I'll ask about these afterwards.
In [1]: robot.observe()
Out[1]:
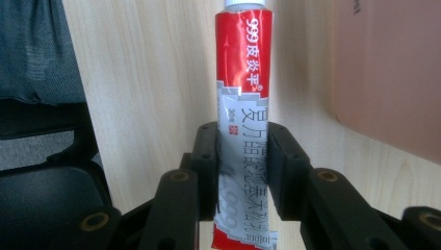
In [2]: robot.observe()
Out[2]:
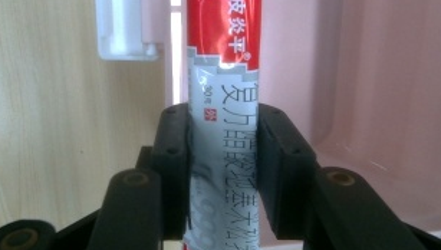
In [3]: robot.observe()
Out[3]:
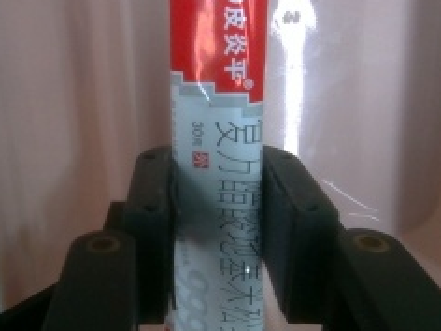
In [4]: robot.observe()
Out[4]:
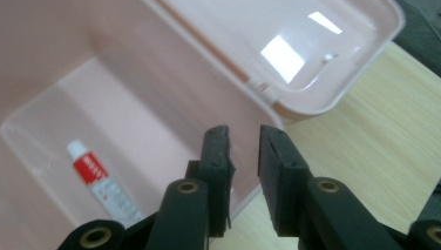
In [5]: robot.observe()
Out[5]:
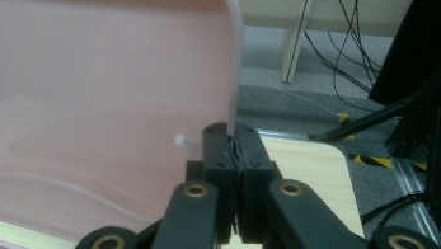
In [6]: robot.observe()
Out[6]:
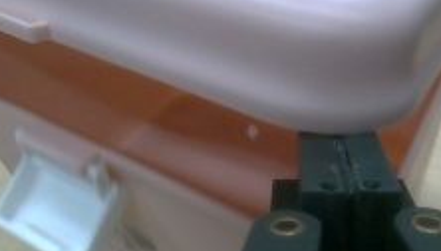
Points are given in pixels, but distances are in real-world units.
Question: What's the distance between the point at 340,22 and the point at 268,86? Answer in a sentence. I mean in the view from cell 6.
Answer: The actual distance between the point at 340,22 and the point at 268,86 is close to 2.0 centimeters.

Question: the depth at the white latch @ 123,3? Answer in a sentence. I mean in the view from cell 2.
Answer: The scene depth at the white latch @ 123,3 is 12.6 centimeters.

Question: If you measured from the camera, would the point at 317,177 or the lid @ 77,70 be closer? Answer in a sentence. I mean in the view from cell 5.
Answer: Between the point at 317,177 and the lid @ 77,70, the one more in the foreground is the lid @ 77,70.

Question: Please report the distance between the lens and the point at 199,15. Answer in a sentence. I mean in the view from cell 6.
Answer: The point at 199,15 sits 8.9 centimeters from the camera.

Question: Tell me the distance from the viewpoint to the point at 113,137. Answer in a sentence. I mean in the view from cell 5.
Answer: The scene depth at the point at 113,137 is 17.2 centimeters.

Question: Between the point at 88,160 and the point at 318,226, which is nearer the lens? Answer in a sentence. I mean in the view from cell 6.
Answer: Looking at the point at 318,226 and the point at 88,160, what sits nearer the lens is the point at 318,226.

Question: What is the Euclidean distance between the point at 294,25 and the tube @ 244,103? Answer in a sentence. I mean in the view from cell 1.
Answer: The straight-line distance between the point at 294,25 and the tube @ 244,103 is 11.8 centimeters.

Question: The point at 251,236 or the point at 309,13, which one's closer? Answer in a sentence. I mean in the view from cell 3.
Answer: Of the two, the point at 309,13 and the point at 251,236, the one nearest the camera is the point at 251,236.

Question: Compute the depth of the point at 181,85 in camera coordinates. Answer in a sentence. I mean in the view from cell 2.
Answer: The depth of the point at 181,85 is 12.1 centimeters.

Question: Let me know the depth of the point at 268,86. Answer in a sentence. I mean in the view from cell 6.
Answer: Along the camera's viewing axis, the point at 268,86 is 9.0 centimeters out.

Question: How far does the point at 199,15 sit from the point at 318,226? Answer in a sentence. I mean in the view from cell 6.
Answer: The actual distance between the point at 318,226 and the point at 199,15 is close to 4.8 centimeters.

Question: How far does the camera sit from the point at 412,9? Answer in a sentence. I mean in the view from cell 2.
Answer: Seen from the camera, the point at 412,9 lies at a depth of 19.6 centimeters.

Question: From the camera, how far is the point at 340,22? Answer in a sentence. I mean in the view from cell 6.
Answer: As far as I can tell, the point at 340,22 is 8.0 centimeters from the camera.

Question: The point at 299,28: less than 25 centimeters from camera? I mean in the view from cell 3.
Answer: Yep.

